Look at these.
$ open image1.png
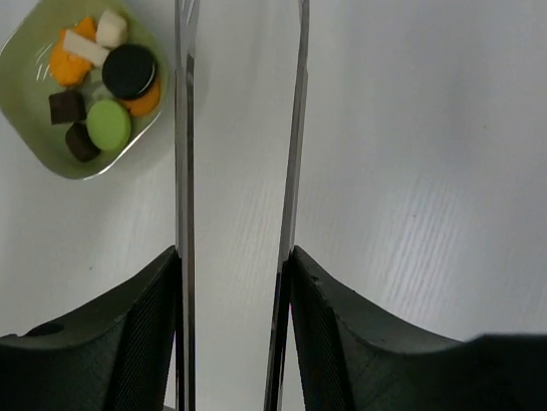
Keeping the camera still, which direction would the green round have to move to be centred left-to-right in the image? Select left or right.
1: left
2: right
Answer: 2
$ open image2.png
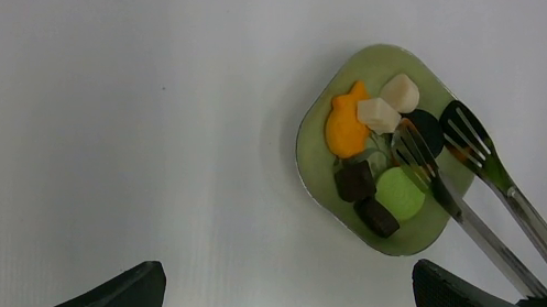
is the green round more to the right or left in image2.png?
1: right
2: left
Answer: 1
